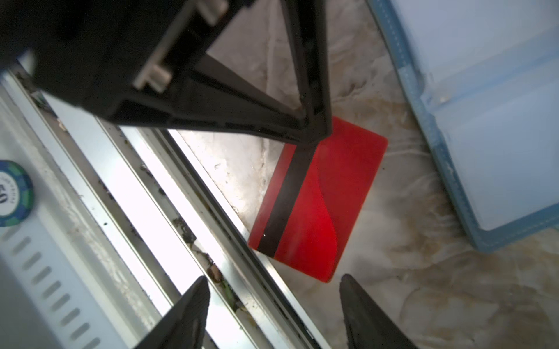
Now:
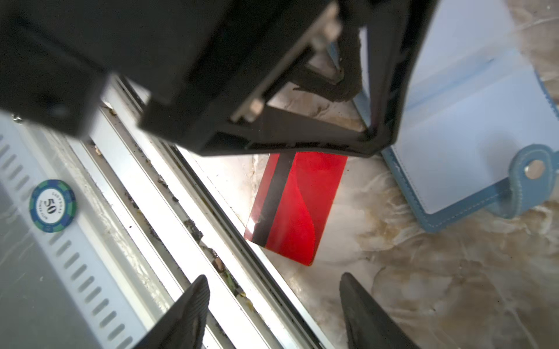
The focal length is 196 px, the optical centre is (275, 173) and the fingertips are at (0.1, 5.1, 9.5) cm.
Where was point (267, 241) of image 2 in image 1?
[276, 250]
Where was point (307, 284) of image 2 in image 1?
[323, 304]
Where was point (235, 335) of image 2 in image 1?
out of view
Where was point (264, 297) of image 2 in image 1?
[269, 314]
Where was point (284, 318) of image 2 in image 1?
[290, 335]
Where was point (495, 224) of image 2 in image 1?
[558, 246]
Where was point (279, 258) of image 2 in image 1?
[290, 271]
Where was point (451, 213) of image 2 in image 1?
[512, 231]
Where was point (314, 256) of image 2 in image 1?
[334, 271]
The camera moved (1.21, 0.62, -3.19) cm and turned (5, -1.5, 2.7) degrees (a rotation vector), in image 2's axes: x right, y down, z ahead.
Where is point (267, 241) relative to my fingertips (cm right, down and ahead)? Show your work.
In image 1: (276, 250)
Lens distortion: small
With the camera's turn undone = (276, 250) rotated by (-5, 1.5, -2.7) degrees = (285, 270)
Disparity in y = 270 − 241 = 29 px
Pixels from centre = 270 − 173 = 97 px
Depth = (focal length × move down − pixels from centre × move ahead) ÷ disparity = (196 × 0.62 − 97 × (-3.19)) ÷ 29 = (121.52 − (-309.43)) ÷ 29 = 430.95 ÷ 29 = 14.9 cm
Right of the camera ≈ -0.6 cm
Down from the camera ≈ 4.9 cm
From the fingertips = (right, down, depth) − fingertips = (-0.6, 4.9, 14.9) − (0.1, 5.1, 9.5) = (-0.7, -0.2, 5.4) cm
Is that point where the fingertips would close? no
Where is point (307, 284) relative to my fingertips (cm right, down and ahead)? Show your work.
In image 1: (323, 304)
Lens distortion: small
With the camera's turn undone = (323, 304) rotated by (-5, 1.5, -2.7) degrees = (339, 329)
Disparity in y = 329 − 284 = 45 px
Pixels from centre = 329 − 173 = 156 px
Depth = (focal length × move down − pixels from centre × move ahead) ÷ disparity = (196 × 0.62 − 156 × (-3.19)) ÷ 45 = (121.52 − (-497.64)) ÷ 45 = 619.16 ÷ 45 = 13.8 cm
Right of the camera ≈ 2.3 cm
Down from the camera ≈ 7.3 cm
From the fingertips = (right, down, depth) − fingertips = (2.3, 7.3, 13.8) − (0.1, 5.1, 9.5) = (2.2, 2.2, 4.3) cm
Is that point where the fingertips would close? no
